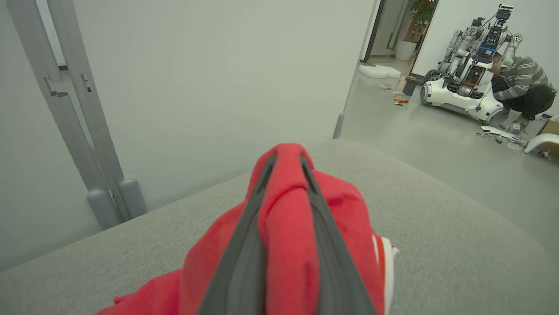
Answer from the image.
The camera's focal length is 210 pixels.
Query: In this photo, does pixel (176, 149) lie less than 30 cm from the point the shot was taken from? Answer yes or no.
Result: no
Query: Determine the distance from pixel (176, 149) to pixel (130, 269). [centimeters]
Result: 39.2 cm
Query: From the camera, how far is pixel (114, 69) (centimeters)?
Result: 41.2 cm
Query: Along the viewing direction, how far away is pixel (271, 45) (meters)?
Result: 0.625 m
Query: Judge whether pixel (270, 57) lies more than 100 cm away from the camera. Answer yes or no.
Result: no
